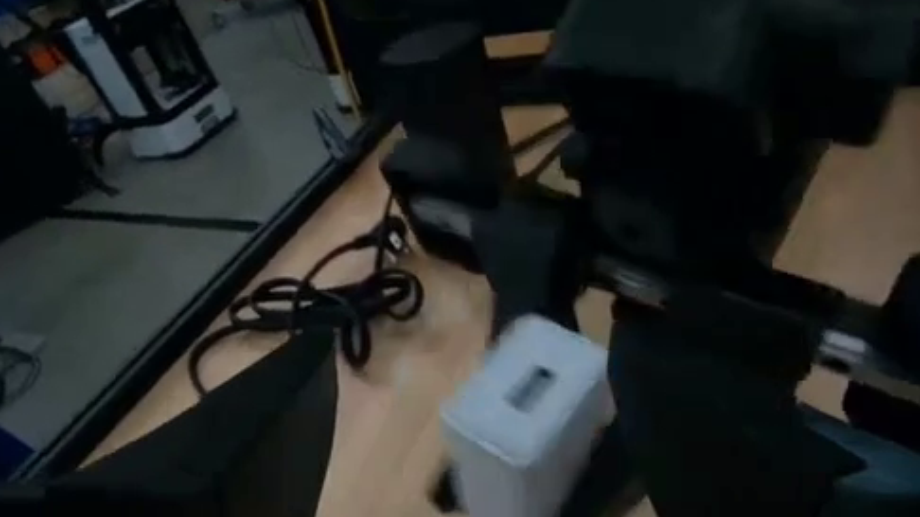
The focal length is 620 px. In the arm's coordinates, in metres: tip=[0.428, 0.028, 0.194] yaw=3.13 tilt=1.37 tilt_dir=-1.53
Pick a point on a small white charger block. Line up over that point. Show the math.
Small white charger block: at (529, 410)
Going straight down, the gripper lands at: (501, 460)
Gap right in the image ≈ 0.008 m
Gap up in the image ≈ 0.010 m
Image right, in the arm's axes = (cos(yaw), sin(yaw)) = (cos(3.13), sin(3.13)) = (-1.000, 0.012)
Image up, in the arm's axes = (-sin(yaw), cos(yaw)) = (-0.012, -1.000)
Move = gap right × image right + gap up × image up = 0.008 × (-1.000, 0.012) + 0.010 × (-0.012, -1.000) = (-0.008, -0.010) m
Target = tip + move = (0.428, 0.028) + (-0.008, -0.010) = (0.420, 0.018) m
Distance to move = √((-0.008)² + (-0.010)²) = 0.013 m
Lined up before moving (within 0.02 m)? 0.013 < 0.02, so yes
